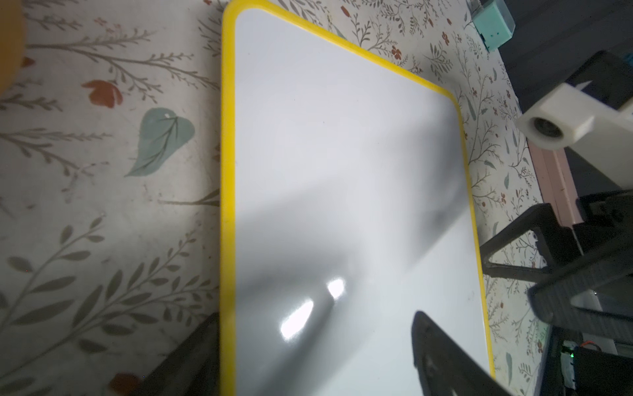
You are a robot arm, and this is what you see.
After going 3.8 in forward, am I still short of the whiteboard at <350, 246>? Yes or no? no
Q: lateral offset of the whiteboard at <350, 246> from the end effector's fingertips. (Unit: inches) 0.8 in right
